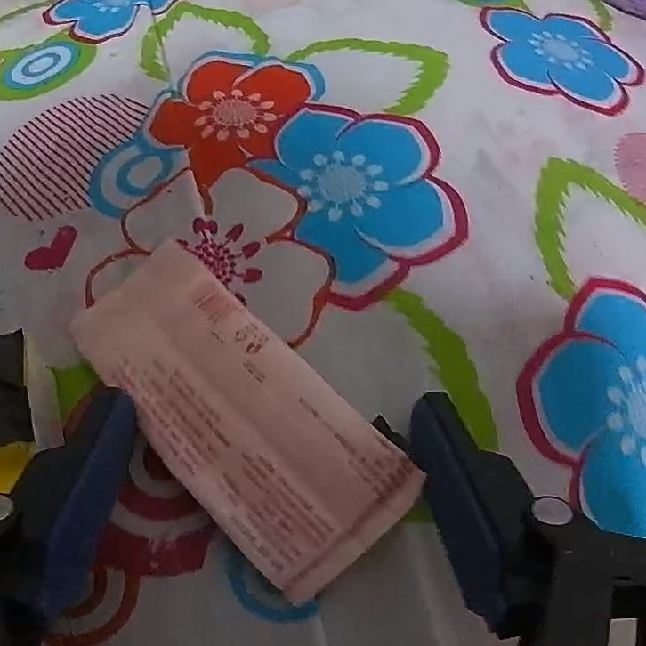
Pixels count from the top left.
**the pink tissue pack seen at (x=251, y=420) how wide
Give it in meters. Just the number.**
0.038

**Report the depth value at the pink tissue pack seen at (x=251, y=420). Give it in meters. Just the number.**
0.114

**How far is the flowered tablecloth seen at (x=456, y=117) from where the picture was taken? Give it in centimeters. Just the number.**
18.4

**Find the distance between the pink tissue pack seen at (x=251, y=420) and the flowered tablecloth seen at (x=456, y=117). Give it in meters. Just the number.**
0.131

